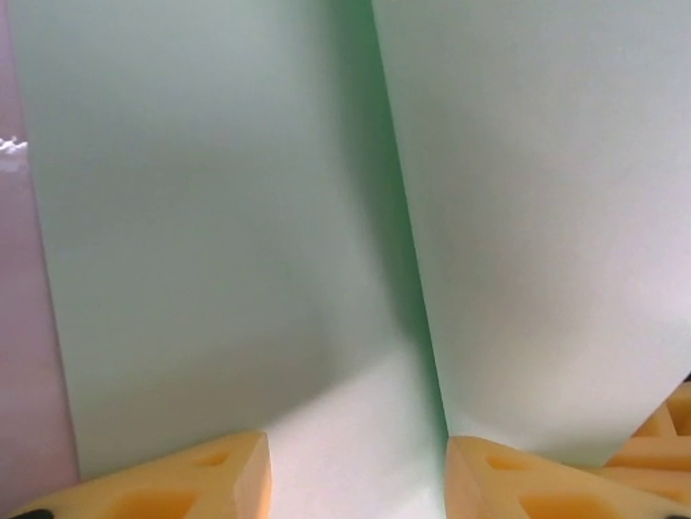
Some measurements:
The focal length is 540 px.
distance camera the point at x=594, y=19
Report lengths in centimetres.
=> About 7.5 cm.
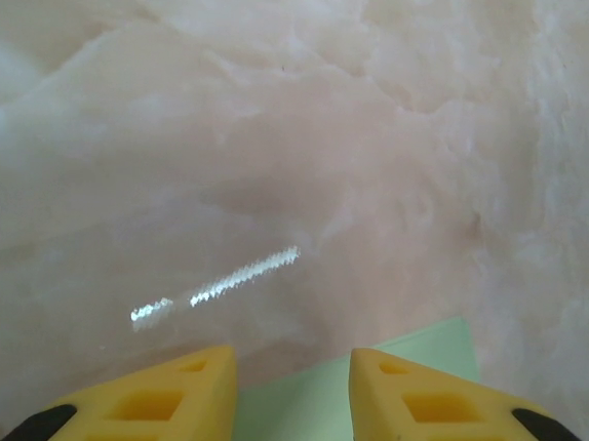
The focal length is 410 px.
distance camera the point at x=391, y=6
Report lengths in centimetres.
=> About 14.8 cm.
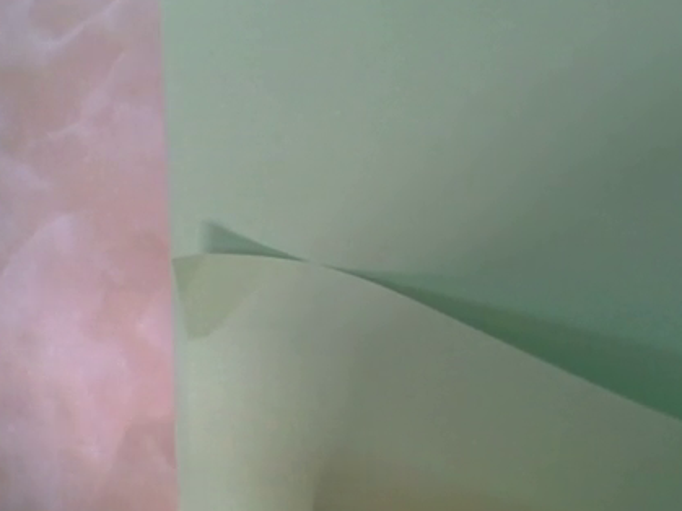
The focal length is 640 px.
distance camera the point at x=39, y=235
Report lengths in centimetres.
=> About 11.5 cm.
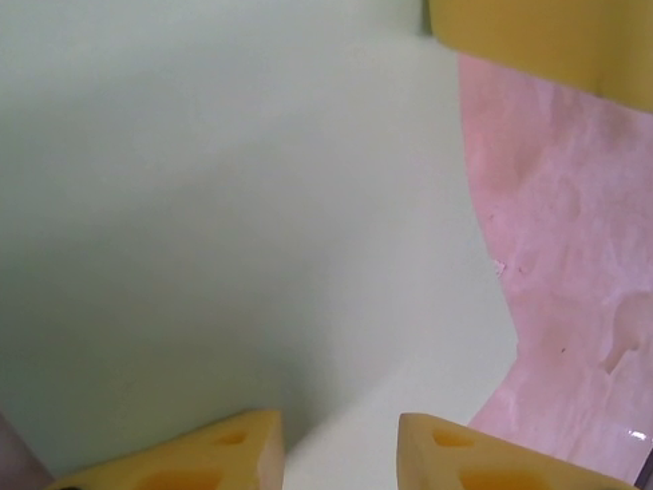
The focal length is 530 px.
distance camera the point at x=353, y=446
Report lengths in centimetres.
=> About 11.0 cm.
